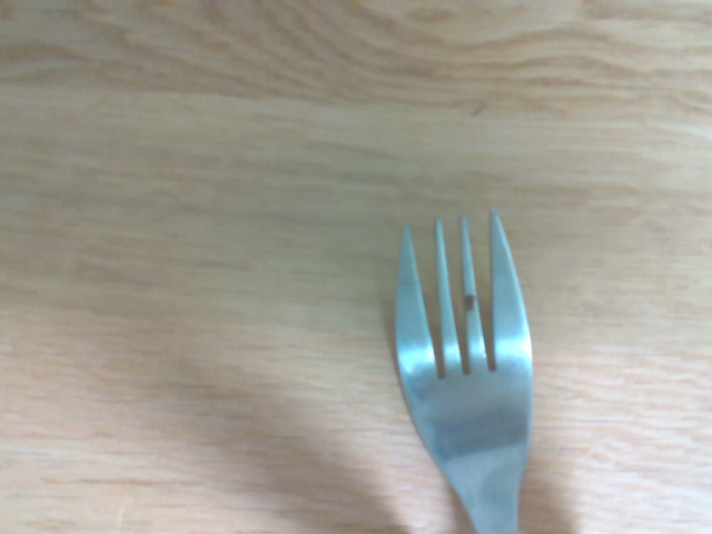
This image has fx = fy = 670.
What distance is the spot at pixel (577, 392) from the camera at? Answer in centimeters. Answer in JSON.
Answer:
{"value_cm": 14.6}
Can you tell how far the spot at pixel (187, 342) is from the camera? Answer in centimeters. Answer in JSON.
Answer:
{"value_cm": 14.8}
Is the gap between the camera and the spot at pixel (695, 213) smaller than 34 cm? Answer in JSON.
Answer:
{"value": true}
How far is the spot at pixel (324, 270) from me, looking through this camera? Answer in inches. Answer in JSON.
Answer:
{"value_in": 5.9}
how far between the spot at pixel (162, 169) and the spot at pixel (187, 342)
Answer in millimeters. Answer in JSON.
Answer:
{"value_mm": 39}
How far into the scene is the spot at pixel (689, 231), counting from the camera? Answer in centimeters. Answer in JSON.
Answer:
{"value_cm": 14.8}
